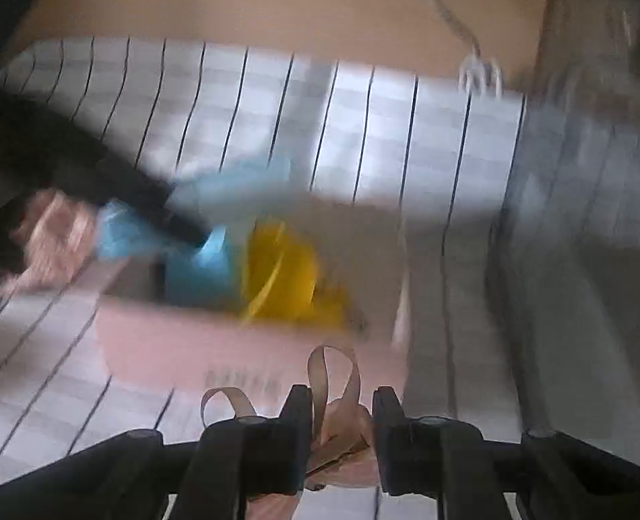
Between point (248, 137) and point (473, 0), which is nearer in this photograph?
point (473, 0)

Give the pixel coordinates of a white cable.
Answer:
(434, 1)

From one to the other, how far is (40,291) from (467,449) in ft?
1.42

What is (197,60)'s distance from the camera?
48.4 centimetres

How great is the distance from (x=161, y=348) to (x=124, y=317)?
1.21 inches

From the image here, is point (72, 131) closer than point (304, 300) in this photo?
Yes

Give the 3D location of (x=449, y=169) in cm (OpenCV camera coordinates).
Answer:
(11.4, -8.1, 43.7)

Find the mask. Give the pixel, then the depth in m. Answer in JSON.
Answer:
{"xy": [237, 181], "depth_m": 0.394}

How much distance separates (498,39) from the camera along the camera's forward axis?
40.7cm

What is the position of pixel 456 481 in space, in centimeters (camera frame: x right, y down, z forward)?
(2.0, 3.3, 7.0)

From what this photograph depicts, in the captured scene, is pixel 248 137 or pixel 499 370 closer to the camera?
pixel 499 370

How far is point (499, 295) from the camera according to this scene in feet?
1.34

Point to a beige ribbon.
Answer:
[339,398]

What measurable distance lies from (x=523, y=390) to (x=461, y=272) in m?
0.17

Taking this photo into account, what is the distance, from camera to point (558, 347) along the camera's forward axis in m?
0.28

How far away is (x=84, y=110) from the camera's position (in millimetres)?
507

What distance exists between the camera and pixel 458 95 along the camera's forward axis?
40.6cm

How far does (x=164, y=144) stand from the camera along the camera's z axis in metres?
0.50

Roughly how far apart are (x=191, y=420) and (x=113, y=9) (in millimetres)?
435

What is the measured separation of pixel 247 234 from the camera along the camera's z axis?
15.05 inches
